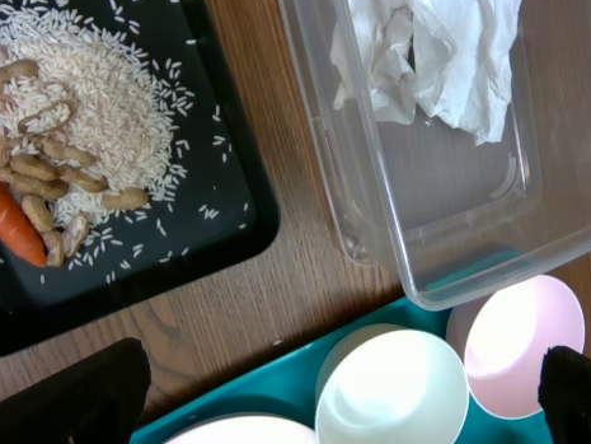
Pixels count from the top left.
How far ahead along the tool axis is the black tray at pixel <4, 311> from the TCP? 12.6 centimetres.
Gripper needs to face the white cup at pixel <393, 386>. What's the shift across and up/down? Right by 4.0 centimetres, down by 20.4 centimetres.
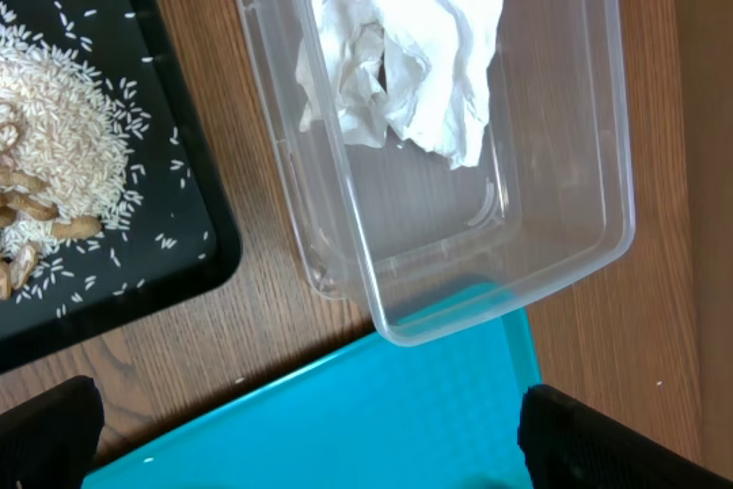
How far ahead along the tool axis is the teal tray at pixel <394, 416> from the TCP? 18.8 centimetres.
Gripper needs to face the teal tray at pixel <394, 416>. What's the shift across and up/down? Right by 6.6 centimetres, down by 20.7 centimetres.
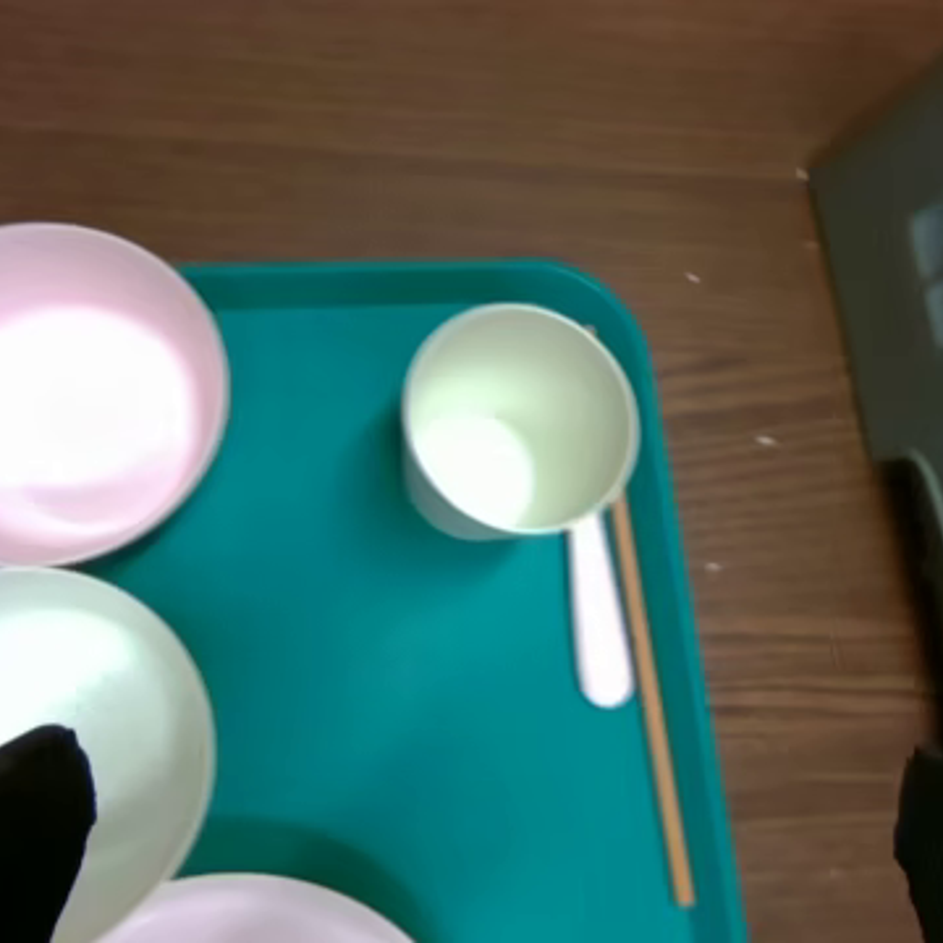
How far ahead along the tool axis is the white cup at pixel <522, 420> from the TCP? 25.3 centimetres.
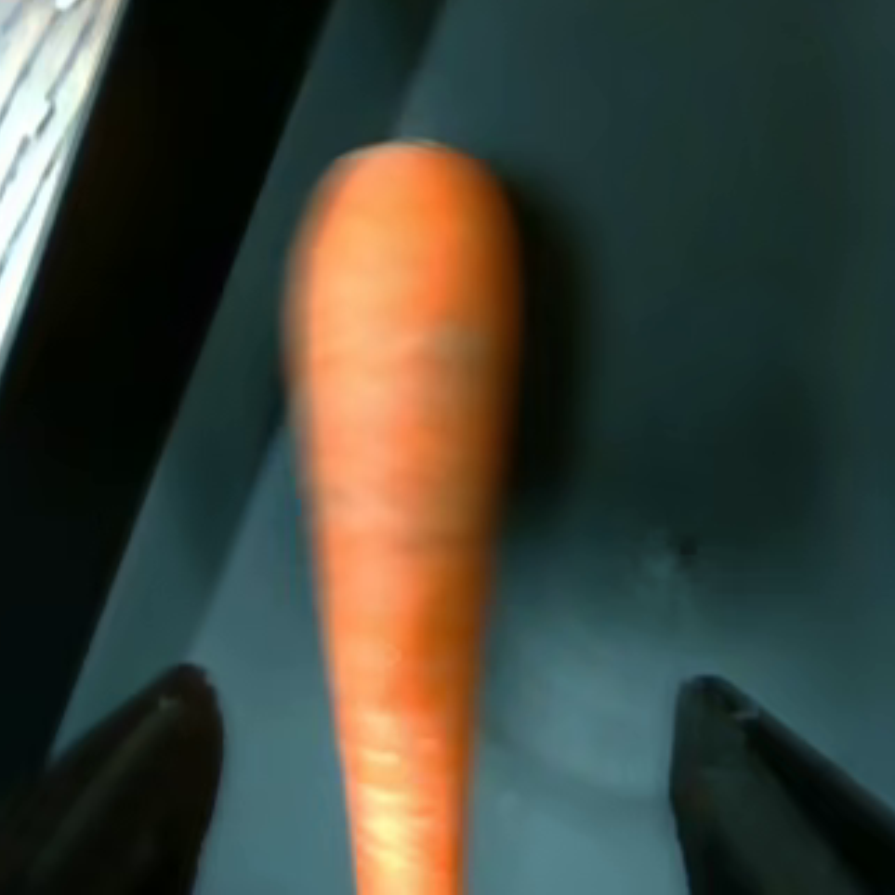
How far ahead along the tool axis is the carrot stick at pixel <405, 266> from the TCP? 4.4 centimetres.
